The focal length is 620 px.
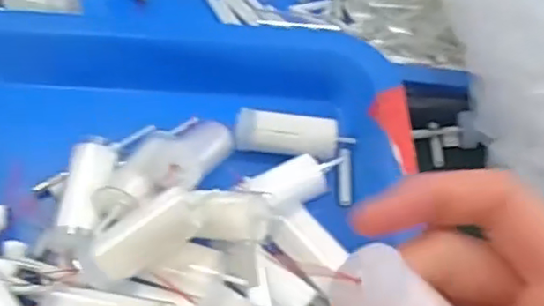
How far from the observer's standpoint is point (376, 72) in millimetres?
311

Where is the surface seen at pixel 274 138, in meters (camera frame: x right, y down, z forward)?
(0.001, -0.007, 0.299)

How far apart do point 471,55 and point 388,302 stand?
21.4 cm

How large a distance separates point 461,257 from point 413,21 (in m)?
0.248

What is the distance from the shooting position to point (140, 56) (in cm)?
32.5

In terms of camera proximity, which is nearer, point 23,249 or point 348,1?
point 23,249

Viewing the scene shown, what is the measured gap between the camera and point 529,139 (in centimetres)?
28.6

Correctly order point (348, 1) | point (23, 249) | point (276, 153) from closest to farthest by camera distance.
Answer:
1. point (23, 249)
2. point (276, 153)
3. point (348, 1)

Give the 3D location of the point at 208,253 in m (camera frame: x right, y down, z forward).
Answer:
(-0.026, 0.041, 0.247)

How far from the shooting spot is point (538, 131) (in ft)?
0.930

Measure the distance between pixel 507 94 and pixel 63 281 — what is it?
220mm

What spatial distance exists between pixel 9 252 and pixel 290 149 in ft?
0.441

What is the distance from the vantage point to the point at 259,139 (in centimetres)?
29.9

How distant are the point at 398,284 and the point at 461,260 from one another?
0.102 feet

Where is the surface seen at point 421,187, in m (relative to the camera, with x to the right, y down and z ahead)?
(0.040, 0.009, 0.167)

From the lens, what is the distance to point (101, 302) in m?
0.225

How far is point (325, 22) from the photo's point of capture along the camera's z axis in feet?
1.252

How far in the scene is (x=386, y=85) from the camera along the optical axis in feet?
1.010

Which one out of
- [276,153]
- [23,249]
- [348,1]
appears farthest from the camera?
[348,1]

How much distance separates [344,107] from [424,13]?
10.3 cm

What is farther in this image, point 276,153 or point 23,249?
point 276,153

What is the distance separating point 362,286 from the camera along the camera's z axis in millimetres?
149
